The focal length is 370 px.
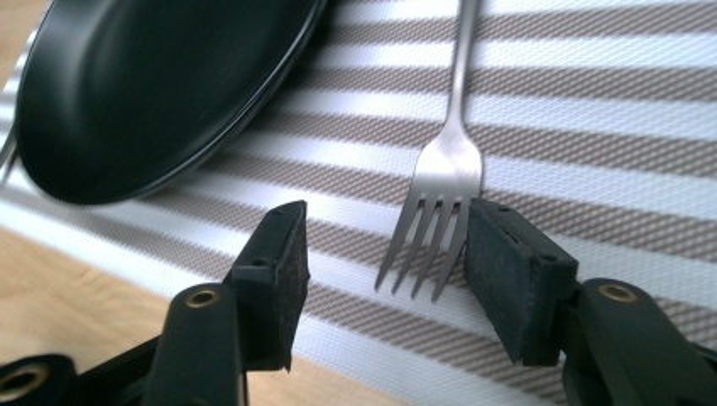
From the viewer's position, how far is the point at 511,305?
75 mm

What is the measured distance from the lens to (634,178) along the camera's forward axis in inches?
4.13

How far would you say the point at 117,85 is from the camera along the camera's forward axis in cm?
21.1

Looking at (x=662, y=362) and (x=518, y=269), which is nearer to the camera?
(x=662, y=362)

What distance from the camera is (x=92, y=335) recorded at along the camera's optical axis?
175 mm

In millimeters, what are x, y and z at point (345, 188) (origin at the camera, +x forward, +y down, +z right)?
(142, -5, -5)

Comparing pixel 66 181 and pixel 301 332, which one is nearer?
pixel 301 332

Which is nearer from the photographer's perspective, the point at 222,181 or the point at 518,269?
the point at 518,269

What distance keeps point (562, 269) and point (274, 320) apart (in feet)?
0.177

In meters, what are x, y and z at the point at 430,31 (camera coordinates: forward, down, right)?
(0.147, -0.069, 0.029)

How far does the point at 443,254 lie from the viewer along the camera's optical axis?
0.395 ft

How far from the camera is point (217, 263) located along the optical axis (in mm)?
157

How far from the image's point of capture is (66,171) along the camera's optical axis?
18.5 cm

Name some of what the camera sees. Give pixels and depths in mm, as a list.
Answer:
- fork [440, 178]: 128 mm
- plate [154, 87]: 198 mm

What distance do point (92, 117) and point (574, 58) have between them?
239 mm

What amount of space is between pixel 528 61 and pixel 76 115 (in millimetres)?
236

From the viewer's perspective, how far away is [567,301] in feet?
0.223

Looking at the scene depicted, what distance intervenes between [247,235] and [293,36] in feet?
0.270
